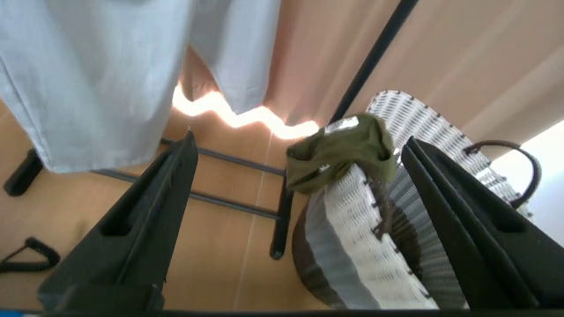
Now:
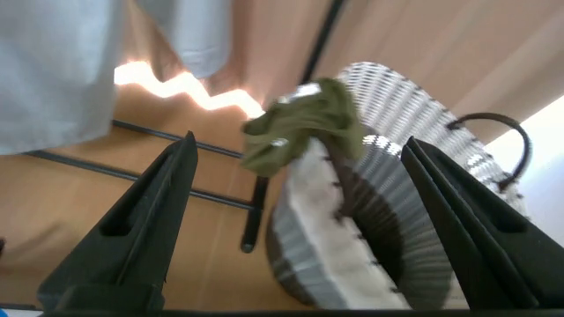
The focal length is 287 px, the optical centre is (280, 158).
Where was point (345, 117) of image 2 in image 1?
[383, 149]
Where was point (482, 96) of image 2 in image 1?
[490, 116]
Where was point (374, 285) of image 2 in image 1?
[408, 291]
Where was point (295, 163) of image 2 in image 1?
[333, 184]
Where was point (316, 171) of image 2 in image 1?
[355, 192]
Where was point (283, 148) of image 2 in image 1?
[326, 172]
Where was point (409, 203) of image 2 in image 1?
[426, 216]
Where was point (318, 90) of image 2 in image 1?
[359, 123]
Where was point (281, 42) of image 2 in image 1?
[306, 66]
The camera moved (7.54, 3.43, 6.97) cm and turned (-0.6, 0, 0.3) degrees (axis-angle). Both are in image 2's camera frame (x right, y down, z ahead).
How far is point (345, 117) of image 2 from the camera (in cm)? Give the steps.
Same point in image 1: (383, 149)
Lens distortion: small
Without the rotation = (383, 149) rotated by (0.6, 0, -0.3) degrees = (383, 145)
Disparity in x = 383 − 345 = 38 px
Pixels from centre = 383 − 280 = 103 px
Depth = (focal length × move right − pixels from centre × move ahead) / disparity = (287 × 7.54 − 103 × 6.97) / 38 = (2163.98 − 717.91) / 38 = 1446.07 / 38 = 38.1 cm
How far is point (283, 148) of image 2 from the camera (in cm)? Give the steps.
Same point in image 1: (326, 172)
Lens distortion: small
Without the rotation = (326, 172) rotated by (0.6, 0, -0.3) degrees = (326, 169)
Disparity in x = 326 − 283 = 43 px
Pixels from centre = 326 − 280 = 46 px
Depth = (focal length × move right − pixels from centre × move ahead) / disparity = (287 × 7.54 − 46 × 6.97) / 43 = (2163.98 − 320.62) / 43 = 1843.36 / 43 = 42.9 cm
